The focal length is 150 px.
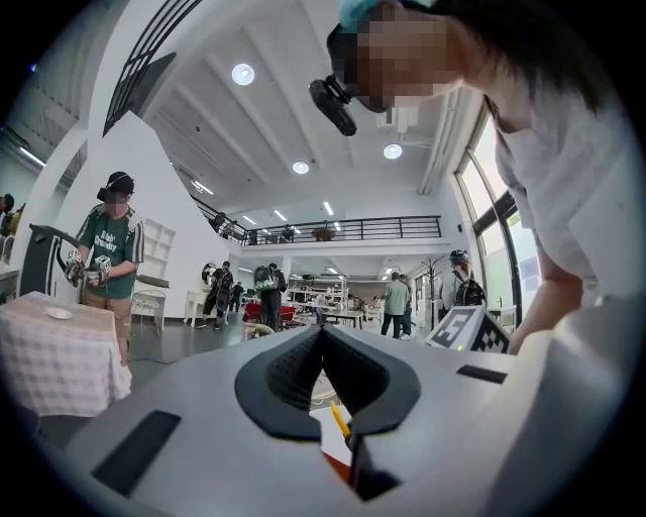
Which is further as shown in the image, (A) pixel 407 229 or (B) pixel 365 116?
(A) pixel 407 229

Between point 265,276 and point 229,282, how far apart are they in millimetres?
1216

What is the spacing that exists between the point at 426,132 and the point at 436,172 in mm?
1272

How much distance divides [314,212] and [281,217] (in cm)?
167.4

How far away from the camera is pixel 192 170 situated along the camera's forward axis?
16.390 feet

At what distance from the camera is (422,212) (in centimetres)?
482.0

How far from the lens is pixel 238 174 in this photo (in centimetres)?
564.9

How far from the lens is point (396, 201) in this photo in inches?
205.83

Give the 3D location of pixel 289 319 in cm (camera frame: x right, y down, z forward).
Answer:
(-76.7, 150.2, 337.4)

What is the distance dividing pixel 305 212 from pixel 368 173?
10.414 feet

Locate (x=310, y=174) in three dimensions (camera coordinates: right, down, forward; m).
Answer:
(-0.477, -3.357, 5.831)

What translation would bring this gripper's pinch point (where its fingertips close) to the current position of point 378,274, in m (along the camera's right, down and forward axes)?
(2.544, 0.794, 6.570)

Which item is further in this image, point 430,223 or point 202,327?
point 430,223

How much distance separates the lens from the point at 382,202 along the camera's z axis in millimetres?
5393

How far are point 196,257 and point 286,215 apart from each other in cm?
459.9

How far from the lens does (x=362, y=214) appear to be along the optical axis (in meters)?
5.52

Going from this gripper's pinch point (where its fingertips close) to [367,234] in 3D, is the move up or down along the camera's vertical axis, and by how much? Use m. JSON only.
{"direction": "up", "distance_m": 0.786}

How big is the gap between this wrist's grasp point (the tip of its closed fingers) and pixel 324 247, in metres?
5.22

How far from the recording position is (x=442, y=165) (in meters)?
3.61

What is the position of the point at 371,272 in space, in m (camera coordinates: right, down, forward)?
(2.288, 0.759, 6.765)

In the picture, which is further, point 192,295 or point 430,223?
point 430,223

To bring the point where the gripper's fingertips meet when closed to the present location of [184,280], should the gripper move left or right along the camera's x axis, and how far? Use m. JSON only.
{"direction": "left", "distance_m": 3.048}

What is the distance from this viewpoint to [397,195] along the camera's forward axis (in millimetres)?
5265

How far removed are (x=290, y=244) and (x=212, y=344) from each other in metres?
4.14

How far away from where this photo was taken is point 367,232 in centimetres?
526.7
